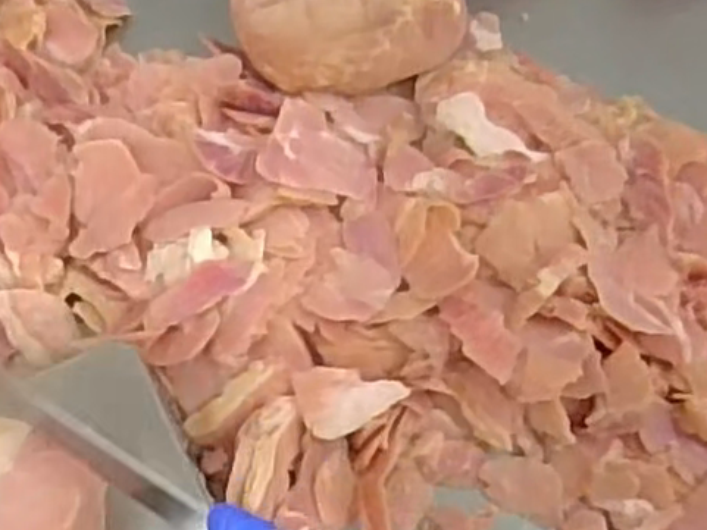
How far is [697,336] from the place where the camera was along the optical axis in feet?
1.873

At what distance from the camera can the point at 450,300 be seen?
1.873 ft

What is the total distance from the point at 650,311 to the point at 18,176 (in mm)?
380

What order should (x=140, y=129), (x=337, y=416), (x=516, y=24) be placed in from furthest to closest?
(x=516, y=24) → (x=140, y=129) → (x=337, y=416)

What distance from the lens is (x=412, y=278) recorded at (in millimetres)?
572

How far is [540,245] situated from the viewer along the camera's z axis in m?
0.590

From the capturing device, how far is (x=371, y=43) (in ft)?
1.951

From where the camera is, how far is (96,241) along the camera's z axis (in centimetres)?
57.0

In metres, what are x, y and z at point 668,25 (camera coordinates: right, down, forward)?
(0.228, -0.174, 0.718)

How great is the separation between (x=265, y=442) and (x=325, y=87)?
8.83 inches

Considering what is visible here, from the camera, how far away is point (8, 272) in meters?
0.571

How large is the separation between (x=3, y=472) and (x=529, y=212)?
35.1 cm

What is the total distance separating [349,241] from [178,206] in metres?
0.102

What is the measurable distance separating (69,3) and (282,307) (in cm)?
26.4

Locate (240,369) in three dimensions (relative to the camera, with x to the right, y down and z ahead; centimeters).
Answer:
(-6.2, 5.6, 53.8)

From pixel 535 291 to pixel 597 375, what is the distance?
0.057m

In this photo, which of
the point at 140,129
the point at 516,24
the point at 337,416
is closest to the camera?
the point at 337,416

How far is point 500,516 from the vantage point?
0.557 meters

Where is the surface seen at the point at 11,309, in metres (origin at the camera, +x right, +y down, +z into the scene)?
(-0.196, 0.025, 0.559)

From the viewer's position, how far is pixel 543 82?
65.7 centimetres

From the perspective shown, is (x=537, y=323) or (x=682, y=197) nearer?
(x=537, y=323)
